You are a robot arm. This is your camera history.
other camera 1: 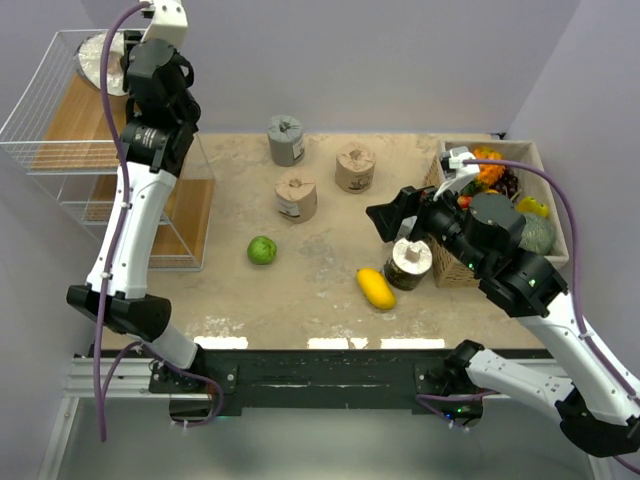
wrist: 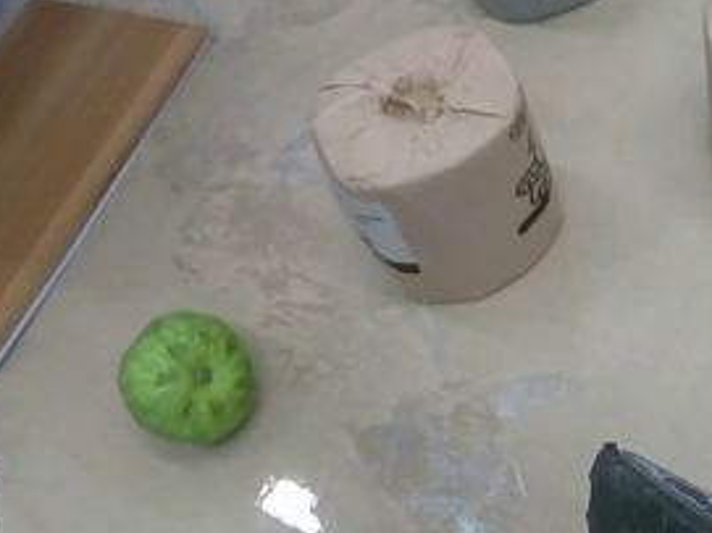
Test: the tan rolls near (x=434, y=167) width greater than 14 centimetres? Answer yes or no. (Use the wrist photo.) no
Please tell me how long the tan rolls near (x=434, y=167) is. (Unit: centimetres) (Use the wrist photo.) Best guess, 14.4 centimetres.
